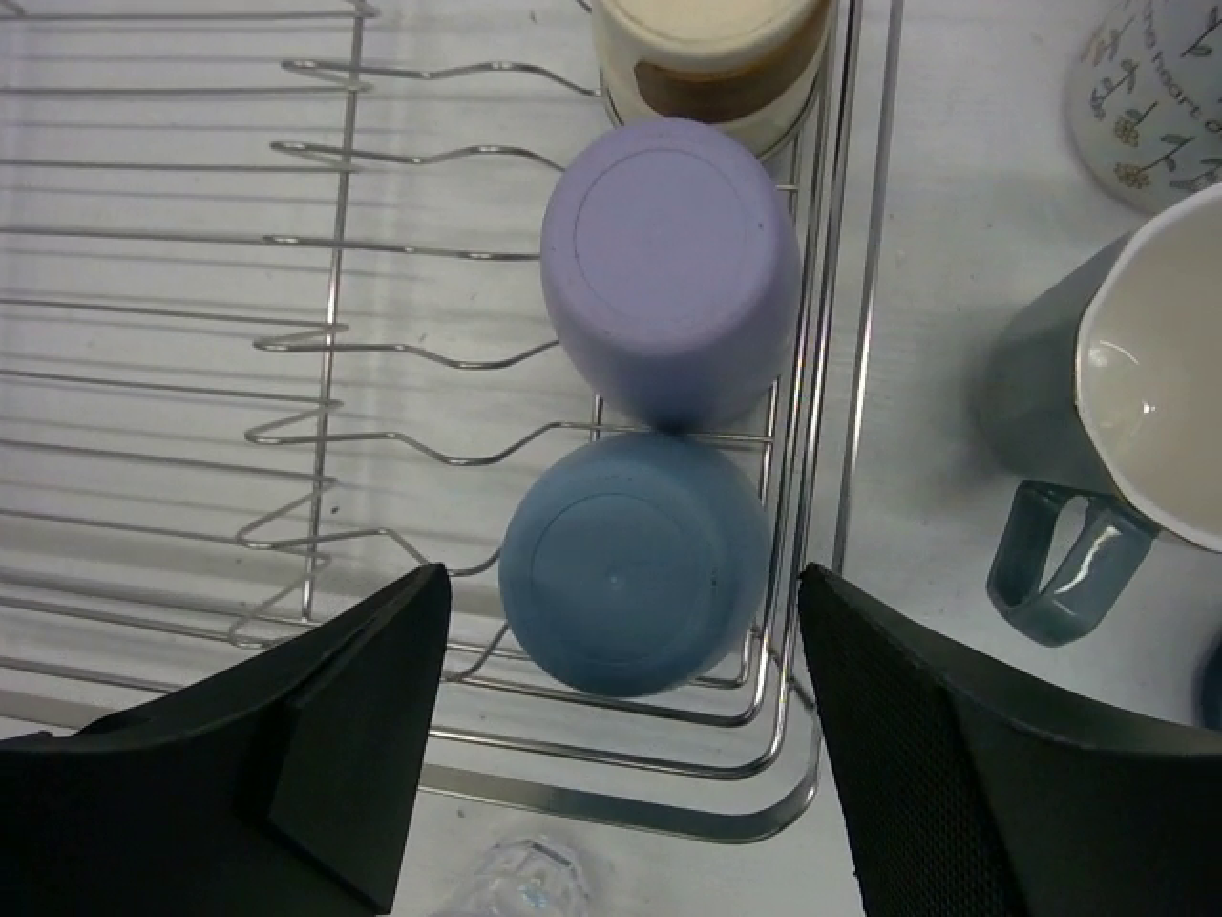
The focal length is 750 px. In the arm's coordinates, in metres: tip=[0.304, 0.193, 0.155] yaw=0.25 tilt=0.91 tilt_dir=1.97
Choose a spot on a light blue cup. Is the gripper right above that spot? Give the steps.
Light blue cup: at (634, 554)
Spot straight below the gripper: (630, 555)
Offset right in the image ≈ 0.001 m
Offset up in the image ≈ 0.001 m
Image right, in the arm's axes = (cos(yaw), sin(yaw)) = (cos(0.25), sin(0.25)) = (0.969, 0.247)
Image up, in the arm's axes = (-sin(yaw), cos(yaw)) = (-0.247, 0.969)
Move = offset right × image right + offset up × image up = 0.001 × (0.969, 0.247) + 0.001 × (-0.247, 0.969) = (0.001, 0.001) m
Goal = tip + move = (0.304, 0.193) + (0.001, 0.001) = (0.305, 0.194) m
Distance to move = √(0.001² + 0.001²) = 0.001 m
Lined up (within 0.02 m)? 0.001 < 0.02, so yes
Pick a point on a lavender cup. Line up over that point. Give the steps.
Lavender cup: at (673, 262)
Spot straight below the gripper: (630, 555)
Offset right in the image ≈ 0.010 m
Offset up in the image ≈ 0.063 m
Image right, in the arm's axes = (cos(yaw), sin(yaw)) = (cos(0.25), sin(0.25)) = (0.969, 0.247)
Image up, in the arm's axes = (-sin(yaw), cos(yaw)) = (-0.247, 0.969)
Move = offset right × image right + offset up × image up = 0.010 × (0.969, 0.247) + 0.063 × (-0.247, 0.969) = (-0.006, 0.064) m
Goal = tip + move = (0.304, 0.193) + (-0.006, 0.064) = (0.298, 0.257) m
Distance to move = √((-0.006)² + 0.064²) = 0.064 m
Lined up before the move (within 0.02 m)? 0.064 ≥ 0.02, so no
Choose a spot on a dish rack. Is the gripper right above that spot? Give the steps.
Dish rack: at (291, 386)
Spot straight below the gripper: (630, 555)
Offset right in the image ≈ -0.171 m
Offset up in the image ≈ 0.057 m
Image right, in the arm's axes = (cos(yaw), sin(yaw)) = (cos(0.25), sin(0.25)) = (0.969, 0.247)
Image up, in the arm's axes = (-sin(yaw), cos(yaw)) = (-0.247, 0.969)
Move = offset right × image right + offset up × image up = -0.171 × (0.969, 0.247) + 0.057 × (-0.247, 0.969) = (-0.180, 0.013) m
Goal = tip + move = (0.304, 0.193) + (-0.180, 0.013) = (0.124, 0.206) m
Distance to move = √((-0.180)² + 0.013²) = 0.180 m
Lined up (within 0.02 m)? 0.180 ≥ 0.02, so no
